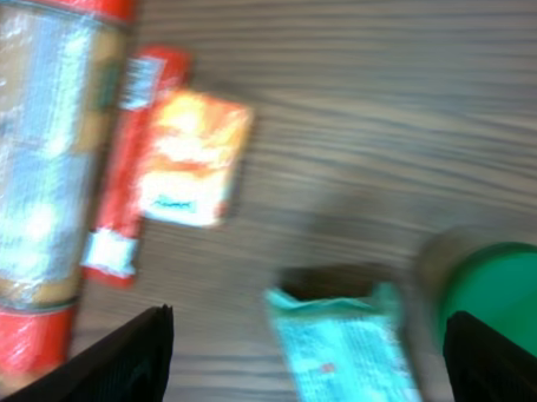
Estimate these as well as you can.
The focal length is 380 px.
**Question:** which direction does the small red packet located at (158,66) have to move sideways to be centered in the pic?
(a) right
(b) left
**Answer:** a

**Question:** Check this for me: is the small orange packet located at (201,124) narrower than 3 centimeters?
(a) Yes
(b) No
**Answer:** b

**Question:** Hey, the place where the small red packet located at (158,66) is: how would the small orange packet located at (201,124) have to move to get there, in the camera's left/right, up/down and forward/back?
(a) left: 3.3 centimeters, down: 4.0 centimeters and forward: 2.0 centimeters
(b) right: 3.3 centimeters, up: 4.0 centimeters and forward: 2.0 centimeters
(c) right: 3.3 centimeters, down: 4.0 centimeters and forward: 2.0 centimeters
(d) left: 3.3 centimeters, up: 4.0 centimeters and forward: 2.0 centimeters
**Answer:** d

